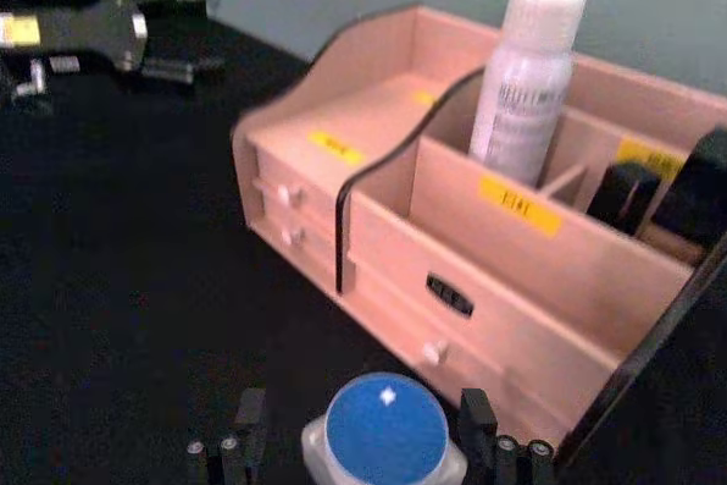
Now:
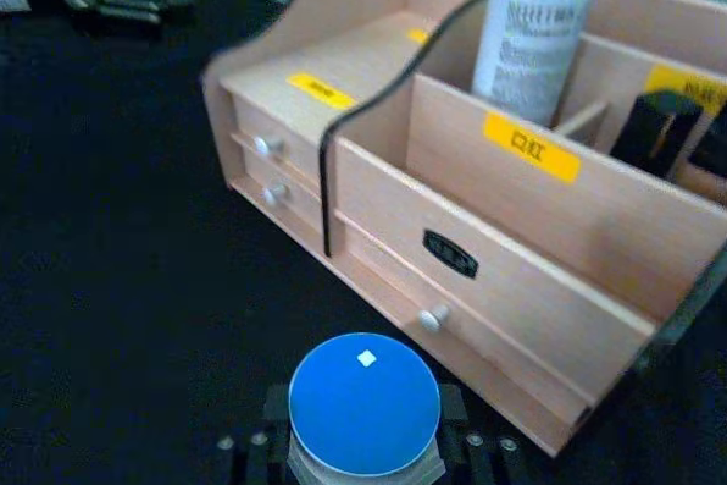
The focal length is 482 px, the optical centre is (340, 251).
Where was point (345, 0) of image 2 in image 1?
[358, 66]
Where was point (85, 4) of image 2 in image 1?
[130, 66]
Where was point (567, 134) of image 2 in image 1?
[551, 194]
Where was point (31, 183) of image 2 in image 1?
[66, 220]
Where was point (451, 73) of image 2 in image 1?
[452, 136]
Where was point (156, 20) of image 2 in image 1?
[191, 80]
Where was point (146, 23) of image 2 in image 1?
[183, 84]
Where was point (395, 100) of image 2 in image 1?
[403, 160]
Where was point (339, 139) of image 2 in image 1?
[354, 193]
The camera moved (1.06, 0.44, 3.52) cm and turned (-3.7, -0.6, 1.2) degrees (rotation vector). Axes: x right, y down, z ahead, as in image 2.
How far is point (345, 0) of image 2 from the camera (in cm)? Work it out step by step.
In image 1: (358, 66)
Lens distortion: small
Corrected for the turn = (358, 66) rotated by (3.7, 0.6, -1.2) degrees = (359, 29)
Parallax in y = 29 - 0 = 29 px
Pixels from centre = 29 - 251 = -222 px
Depth = (focal length × move down - pixels from centre × move ahead) / parallax = (482 × 0.44 - (-222) × 3.52) / 29 = (212.08 - (-781.44)) / 29 = 993.52 / 29 = 34.3 cm
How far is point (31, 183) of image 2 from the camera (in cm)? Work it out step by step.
In image 1: (66, 220)
Lens distortion: small
Corrected for the turn = (66, 220) rotated by (3.7, 0.6, -1.2) degrees = (70, 195)
Parallax in x = 70 - 31 = 39 px
Pixels from centre = 70 - 340 = -270 px
Depth = (focal length × move right - pixels from centre × move ahead) / parallax = (482 × 1.06 - (-270) × 3.52) / 39 = (510.92 - (-950.4)) / 39 = 1461.32 / 39 = 37.5 cm
